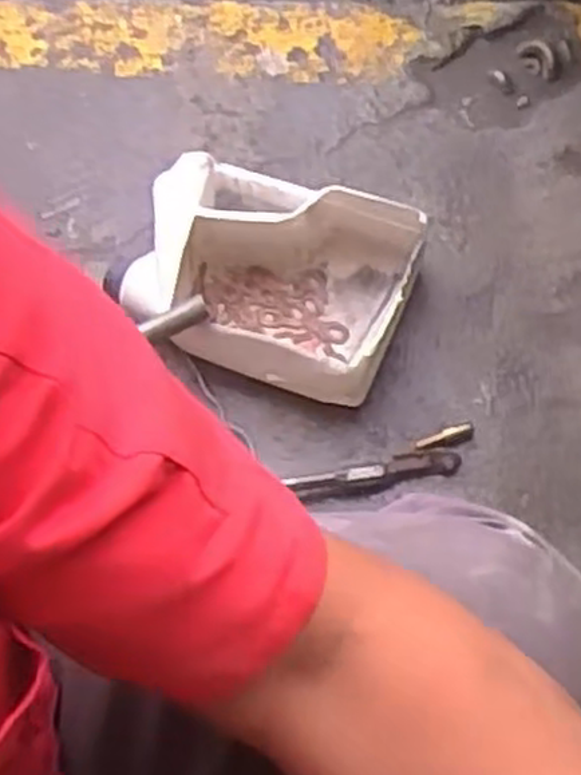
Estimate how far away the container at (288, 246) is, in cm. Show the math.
Edges: (151, 198), (415, 284)
Actual span ≈ 28.8 cm
Span in pixels = √((415 − 151)² + (284 − 198)²) = 278 px
Focal length ≈ 980 px
Depth = focal length × actual span / span in pixels = 980 × 28.8 / 278 = 101.5 cm
